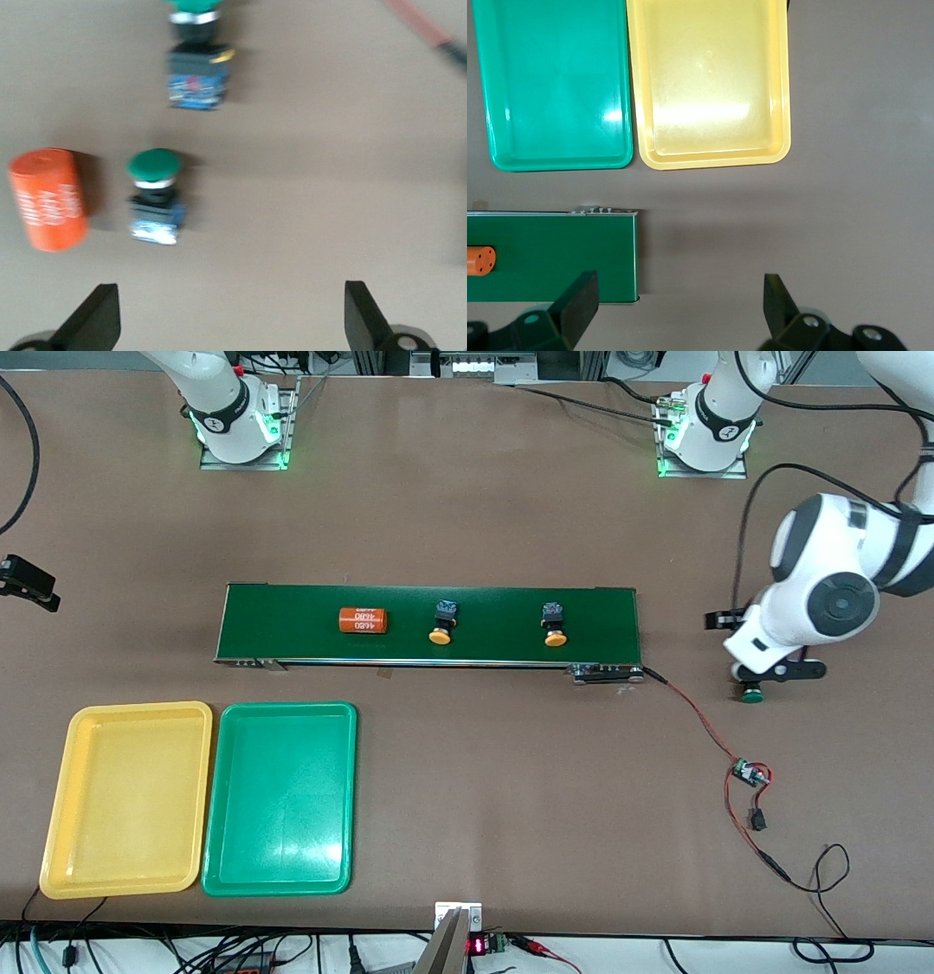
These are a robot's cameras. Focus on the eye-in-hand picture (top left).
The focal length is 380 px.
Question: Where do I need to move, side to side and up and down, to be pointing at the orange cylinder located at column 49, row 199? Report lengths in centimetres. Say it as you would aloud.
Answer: left by sixteen centimetres and up by one centimetre

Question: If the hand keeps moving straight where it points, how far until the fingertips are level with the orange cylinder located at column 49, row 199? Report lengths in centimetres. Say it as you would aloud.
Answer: fifteen centimetres

